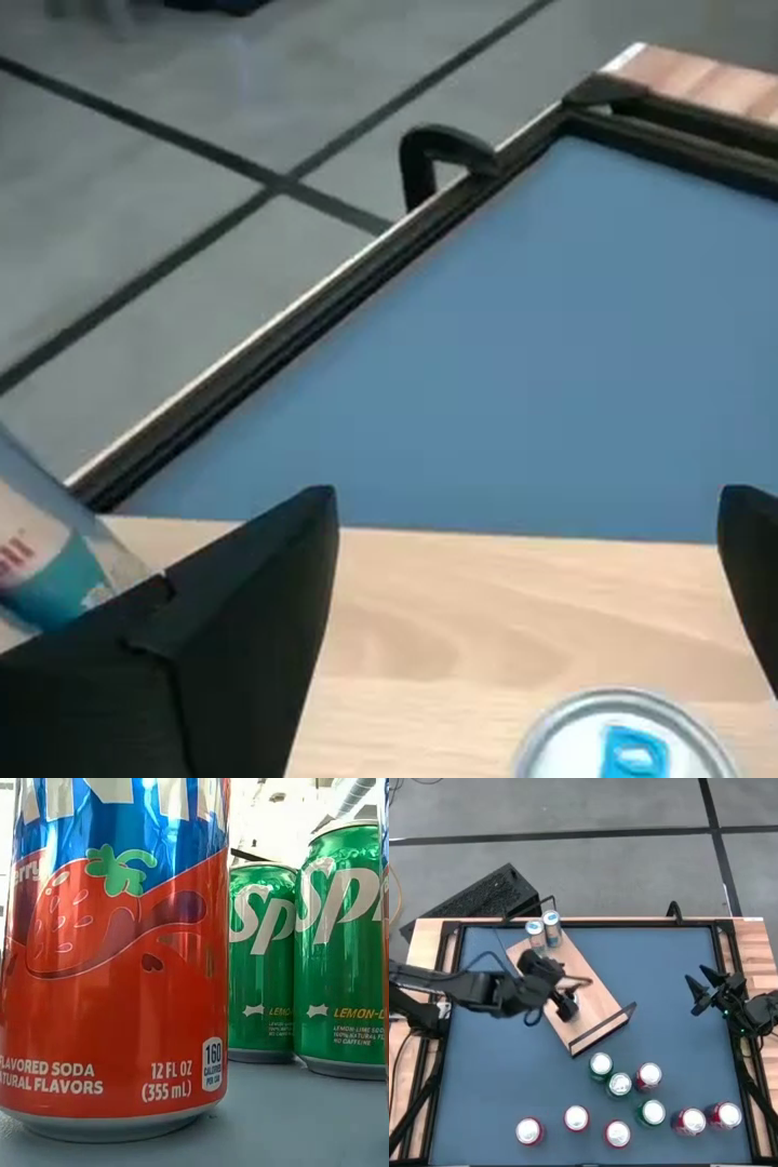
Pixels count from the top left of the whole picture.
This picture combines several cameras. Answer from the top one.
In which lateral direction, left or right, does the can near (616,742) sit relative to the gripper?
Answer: right
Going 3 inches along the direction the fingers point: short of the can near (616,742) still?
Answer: no
